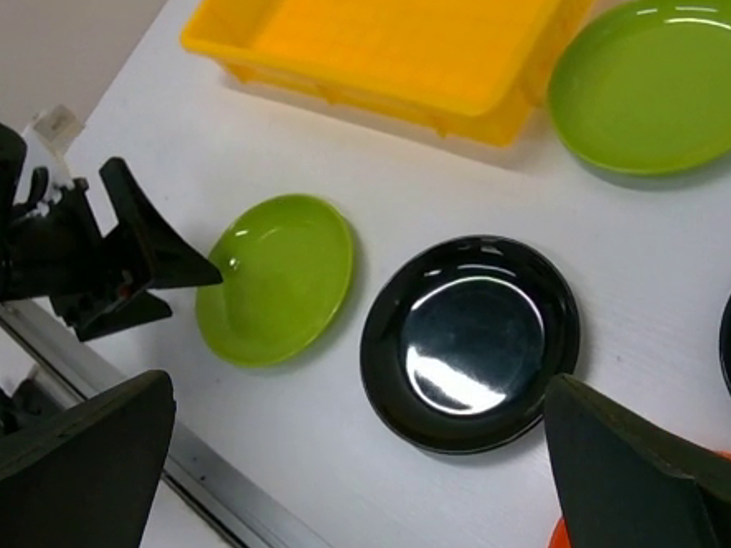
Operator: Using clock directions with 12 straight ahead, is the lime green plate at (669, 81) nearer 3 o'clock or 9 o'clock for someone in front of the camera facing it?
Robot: 9 o'clock
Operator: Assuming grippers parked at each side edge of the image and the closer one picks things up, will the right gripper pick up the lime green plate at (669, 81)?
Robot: yes
